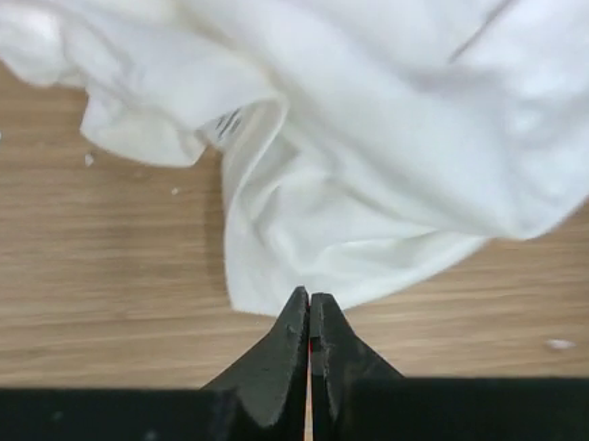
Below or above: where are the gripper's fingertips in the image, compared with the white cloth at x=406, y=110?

below

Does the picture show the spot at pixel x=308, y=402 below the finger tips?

yes

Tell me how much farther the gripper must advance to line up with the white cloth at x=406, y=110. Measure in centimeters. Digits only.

11.1

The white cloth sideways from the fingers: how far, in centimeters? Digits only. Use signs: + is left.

-4.0

